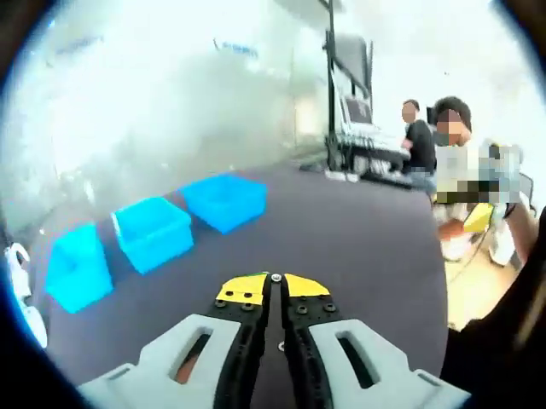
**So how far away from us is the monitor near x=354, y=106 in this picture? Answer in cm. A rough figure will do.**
Roughly 117 cm.

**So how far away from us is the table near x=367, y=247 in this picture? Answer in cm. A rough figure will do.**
Roughly 25 cm.

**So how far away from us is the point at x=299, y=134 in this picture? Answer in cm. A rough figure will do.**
Roughly 105 cm.

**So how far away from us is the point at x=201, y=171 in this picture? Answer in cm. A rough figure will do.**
Roughly 61 cm.

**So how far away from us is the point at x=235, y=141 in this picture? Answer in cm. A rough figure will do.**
Roughly 70 cm.

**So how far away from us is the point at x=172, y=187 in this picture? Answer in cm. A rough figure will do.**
Roughly 53 cm.

